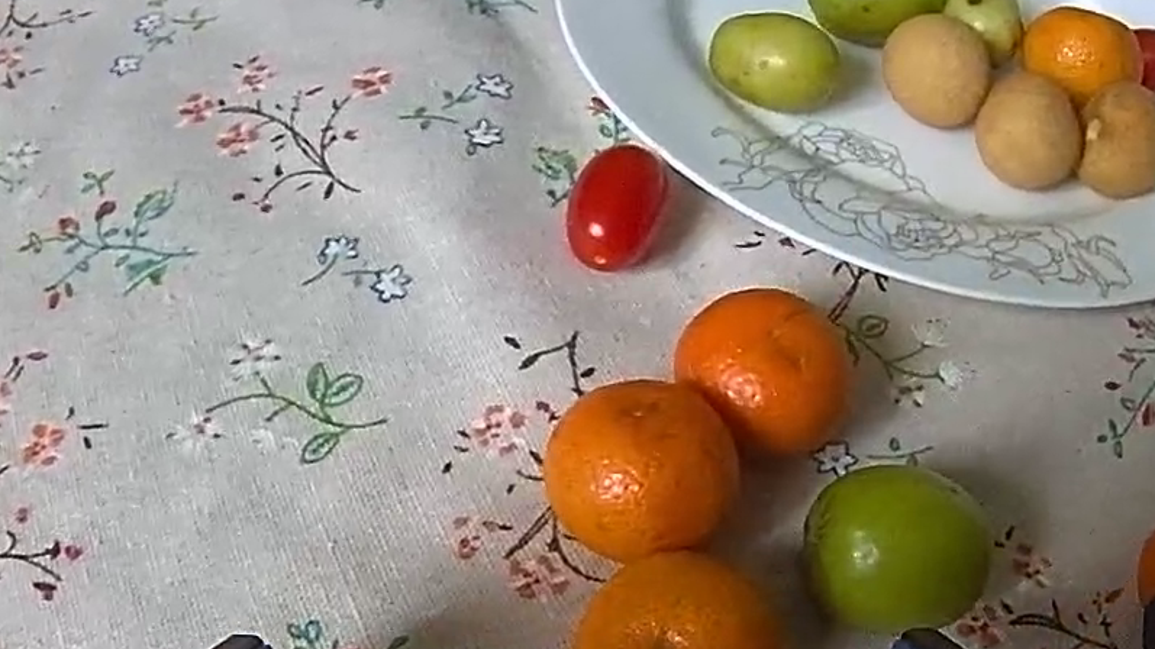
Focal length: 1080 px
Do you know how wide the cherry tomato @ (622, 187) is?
0.7 in
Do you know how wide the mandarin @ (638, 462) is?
1.3 in
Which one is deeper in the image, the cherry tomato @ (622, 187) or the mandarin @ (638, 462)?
the cherry tomato
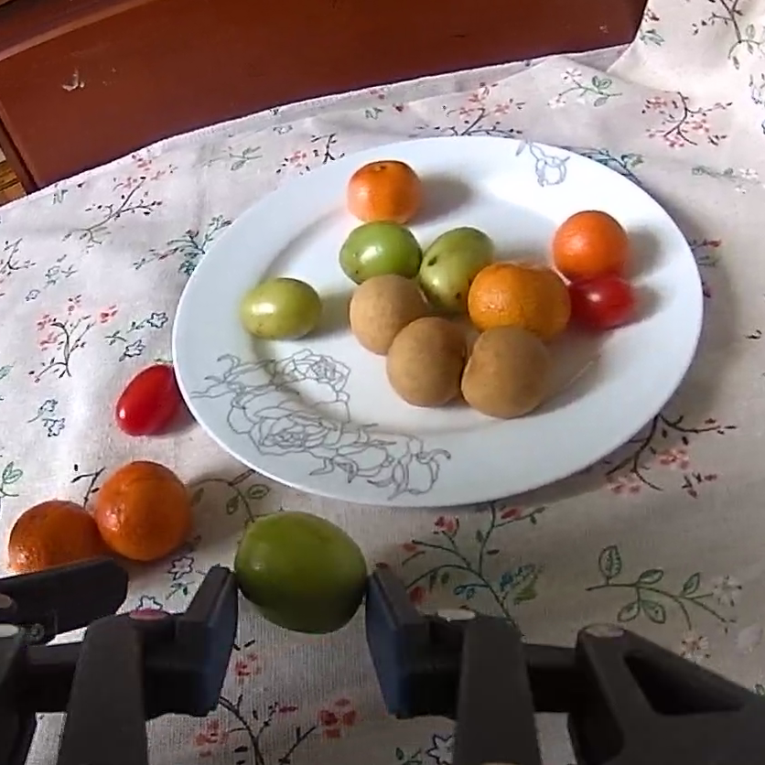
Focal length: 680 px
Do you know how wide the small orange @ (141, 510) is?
1.2 in
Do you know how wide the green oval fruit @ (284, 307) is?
1.2 in
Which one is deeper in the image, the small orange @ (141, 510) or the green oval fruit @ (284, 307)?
the green oval fruit
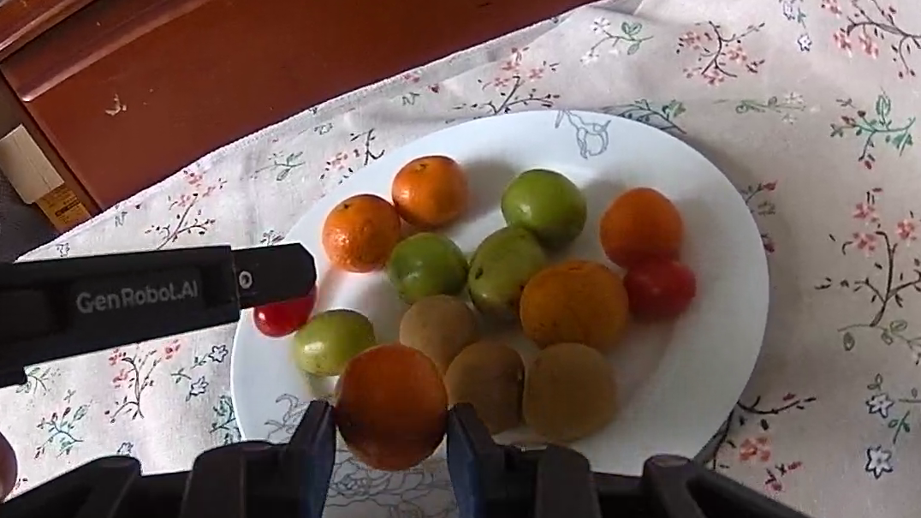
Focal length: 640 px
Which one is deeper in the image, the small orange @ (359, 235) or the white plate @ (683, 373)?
the small orange
